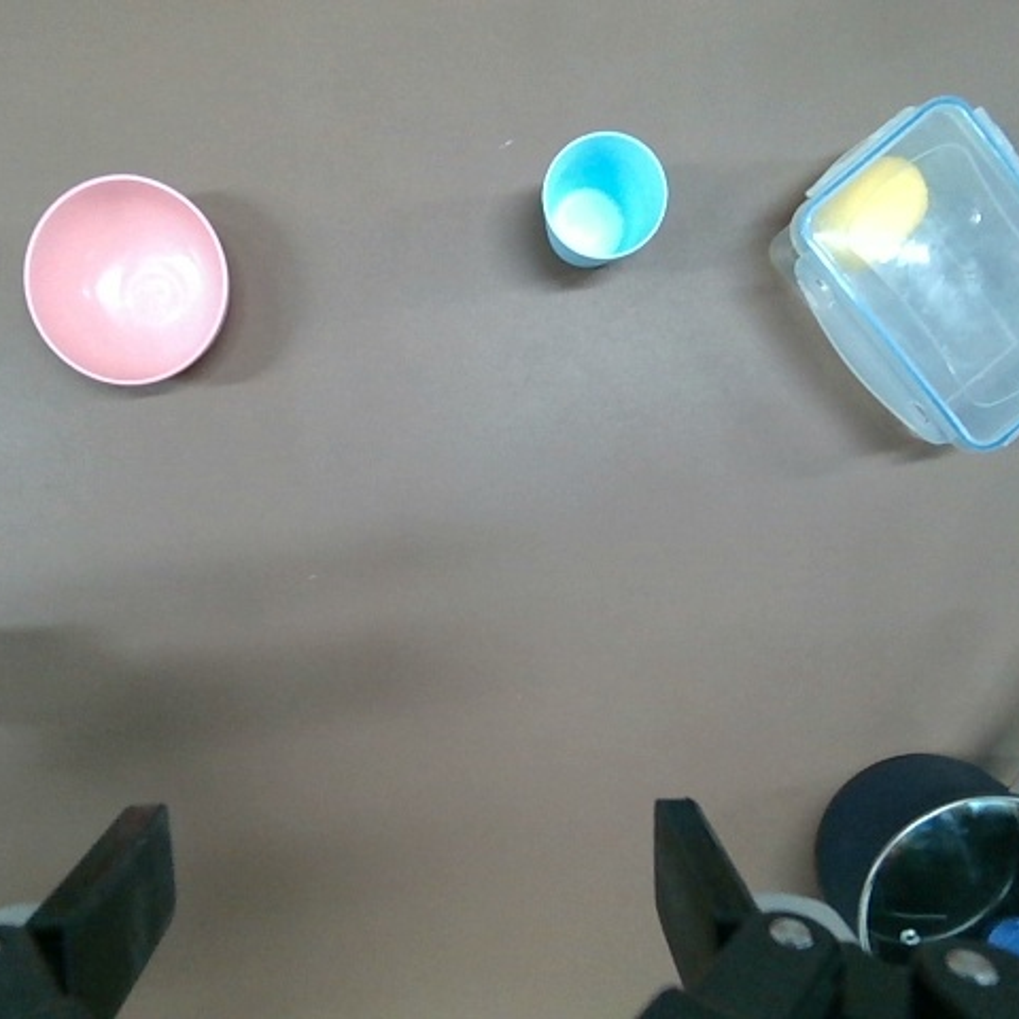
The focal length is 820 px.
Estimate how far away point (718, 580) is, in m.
0.607
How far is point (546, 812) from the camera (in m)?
0.628
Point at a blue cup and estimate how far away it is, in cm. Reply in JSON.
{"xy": [603, 192], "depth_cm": 56.9}
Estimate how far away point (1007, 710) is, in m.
0.618
